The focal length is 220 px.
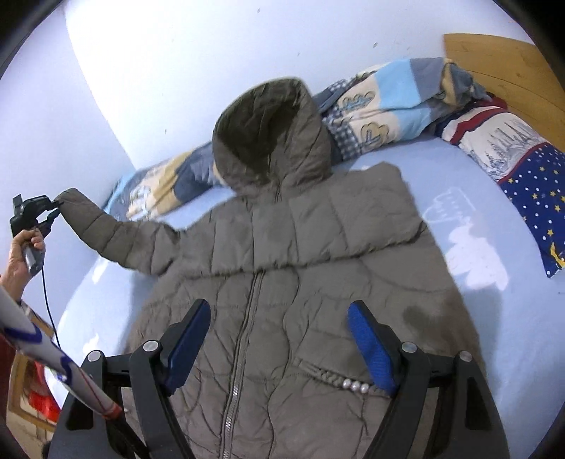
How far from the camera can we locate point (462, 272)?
0.697 ft

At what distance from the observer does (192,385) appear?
0.689ft

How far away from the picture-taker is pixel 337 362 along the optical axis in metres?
0.185

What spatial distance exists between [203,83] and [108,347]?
42.98 inches

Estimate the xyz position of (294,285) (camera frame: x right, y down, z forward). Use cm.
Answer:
(2.0, 5.6, 27.7)

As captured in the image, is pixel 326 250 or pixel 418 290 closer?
pixel 418 290

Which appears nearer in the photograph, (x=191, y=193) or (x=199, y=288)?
(x=199, y=288)

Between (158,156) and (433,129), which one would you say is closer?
(433,129)

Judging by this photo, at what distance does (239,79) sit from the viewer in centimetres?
77.1

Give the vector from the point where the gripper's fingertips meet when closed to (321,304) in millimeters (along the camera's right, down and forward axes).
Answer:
(49, 36, 112)

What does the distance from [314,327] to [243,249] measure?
16.8 cm

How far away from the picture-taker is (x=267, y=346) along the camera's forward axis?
22.5 centimetres

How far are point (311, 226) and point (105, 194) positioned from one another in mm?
1167

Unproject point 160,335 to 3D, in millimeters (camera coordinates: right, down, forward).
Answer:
(-188, 147, 281)

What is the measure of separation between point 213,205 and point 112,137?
103.7cm

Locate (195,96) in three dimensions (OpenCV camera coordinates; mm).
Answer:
(-410, -714, 823)

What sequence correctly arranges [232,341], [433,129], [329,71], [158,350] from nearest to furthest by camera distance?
[158,350] → [232,341] → [433,129] → [329,71]

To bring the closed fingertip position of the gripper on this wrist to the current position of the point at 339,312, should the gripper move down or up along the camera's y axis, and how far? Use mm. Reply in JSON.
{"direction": "down", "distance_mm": 42}

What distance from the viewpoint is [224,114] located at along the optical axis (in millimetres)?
395

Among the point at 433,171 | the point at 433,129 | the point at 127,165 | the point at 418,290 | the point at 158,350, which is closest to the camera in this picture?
the point at 158,350

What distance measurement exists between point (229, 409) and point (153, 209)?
2.393 ft

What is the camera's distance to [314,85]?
77.1 centimetres

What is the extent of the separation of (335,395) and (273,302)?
0.138 m

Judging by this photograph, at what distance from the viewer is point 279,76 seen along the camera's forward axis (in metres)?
0.756

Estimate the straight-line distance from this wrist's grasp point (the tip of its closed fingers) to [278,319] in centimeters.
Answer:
12.9

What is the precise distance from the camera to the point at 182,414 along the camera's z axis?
0.599 feet

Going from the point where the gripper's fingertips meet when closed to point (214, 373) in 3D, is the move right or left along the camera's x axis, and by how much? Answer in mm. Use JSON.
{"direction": "left", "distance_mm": 78}
